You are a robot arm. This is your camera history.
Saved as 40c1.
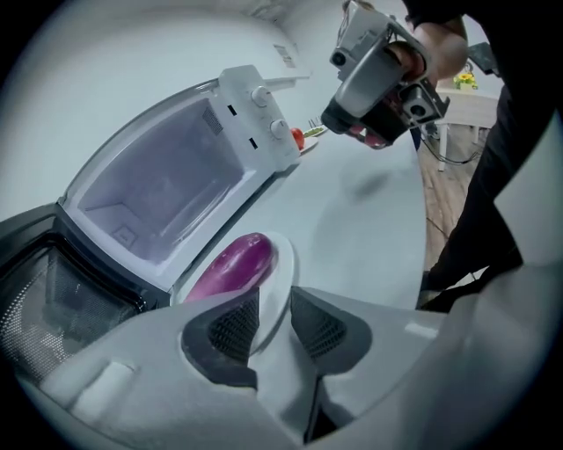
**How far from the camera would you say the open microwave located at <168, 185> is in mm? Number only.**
362

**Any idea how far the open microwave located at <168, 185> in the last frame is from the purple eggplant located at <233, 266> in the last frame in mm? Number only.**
432

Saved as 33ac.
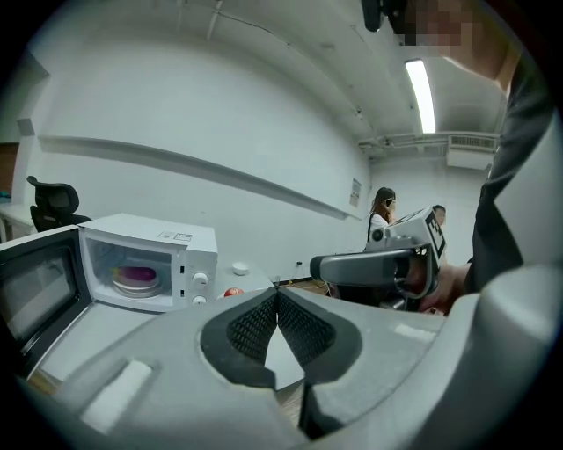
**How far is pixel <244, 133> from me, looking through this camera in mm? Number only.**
1246

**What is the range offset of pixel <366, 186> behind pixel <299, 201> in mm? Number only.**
1030

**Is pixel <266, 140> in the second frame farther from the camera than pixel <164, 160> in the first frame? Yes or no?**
Yes.

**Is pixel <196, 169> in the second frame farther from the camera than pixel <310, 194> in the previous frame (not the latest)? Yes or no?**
Yes.

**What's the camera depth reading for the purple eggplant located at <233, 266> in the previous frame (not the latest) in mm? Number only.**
132

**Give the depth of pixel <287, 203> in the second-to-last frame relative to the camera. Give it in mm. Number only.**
229

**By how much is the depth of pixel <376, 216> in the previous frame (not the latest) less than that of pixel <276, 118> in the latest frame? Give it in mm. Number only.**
1263

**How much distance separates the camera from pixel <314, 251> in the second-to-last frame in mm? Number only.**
139

